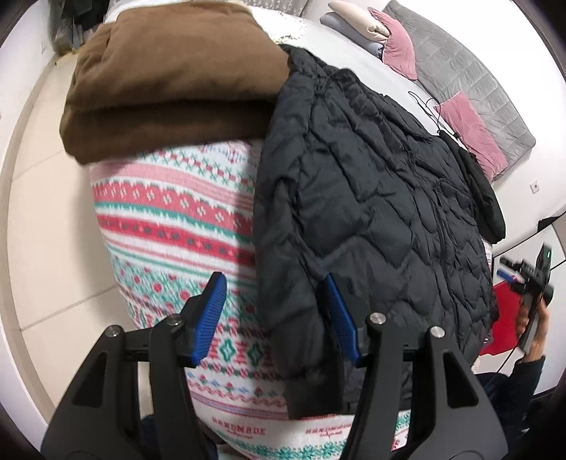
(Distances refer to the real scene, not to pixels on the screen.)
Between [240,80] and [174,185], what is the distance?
0.322 ft

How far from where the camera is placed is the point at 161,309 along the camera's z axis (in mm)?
111

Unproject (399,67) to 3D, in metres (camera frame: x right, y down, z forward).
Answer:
(0.975, -1.199, 1.140)

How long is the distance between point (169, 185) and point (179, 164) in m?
0.021

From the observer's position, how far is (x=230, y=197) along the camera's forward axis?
0.158m

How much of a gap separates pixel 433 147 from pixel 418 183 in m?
0.255

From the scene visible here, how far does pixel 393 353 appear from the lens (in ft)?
0.171

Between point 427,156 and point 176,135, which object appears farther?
point 427,156

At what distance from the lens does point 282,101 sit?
148 mm

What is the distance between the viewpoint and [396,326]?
0.065 m

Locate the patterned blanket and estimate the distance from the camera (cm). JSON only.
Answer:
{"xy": [169, 212], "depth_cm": 13.1}

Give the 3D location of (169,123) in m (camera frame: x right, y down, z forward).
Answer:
(-0.079, -0.076, 0.139)

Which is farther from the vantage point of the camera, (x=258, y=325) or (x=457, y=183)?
(x=457, y=183)

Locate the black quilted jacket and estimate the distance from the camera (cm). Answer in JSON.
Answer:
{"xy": [371, 197], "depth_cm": 18.2}

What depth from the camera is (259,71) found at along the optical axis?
0.500 ft

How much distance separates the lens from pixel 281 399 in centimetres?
9.7

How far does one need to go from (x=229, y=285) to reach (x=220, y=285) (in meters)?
0.018

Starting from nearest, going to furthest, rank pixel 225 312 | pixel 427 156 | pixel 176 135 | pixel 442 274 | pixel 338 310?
pixel 338 310, pixel 225 312, pixel 176 135, pixel 442 274, pixel 427 156

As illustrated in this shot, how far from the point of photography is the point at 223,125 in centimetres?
17.1
